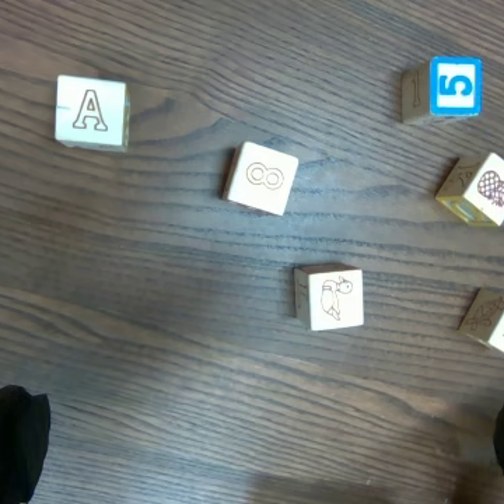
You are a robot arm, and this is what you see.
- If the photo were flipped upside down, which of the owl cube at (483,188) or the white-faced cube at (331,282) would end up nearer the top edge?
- the white-faced cube
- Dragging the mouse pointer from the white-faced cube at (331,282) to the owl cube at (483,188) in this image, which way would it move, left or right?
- right
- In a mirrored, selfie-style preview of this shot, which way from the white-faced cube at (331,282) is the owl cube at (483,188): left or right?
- left
